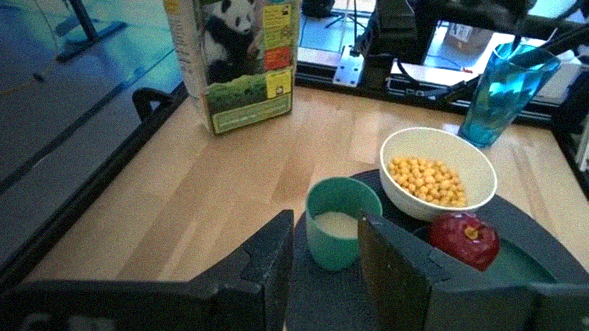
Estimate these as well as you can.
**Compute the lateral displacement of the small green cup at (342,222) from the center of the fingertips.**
Right 1.8 in.

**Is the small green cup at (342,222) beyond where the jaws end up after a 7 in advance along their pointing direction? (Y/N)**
Y.

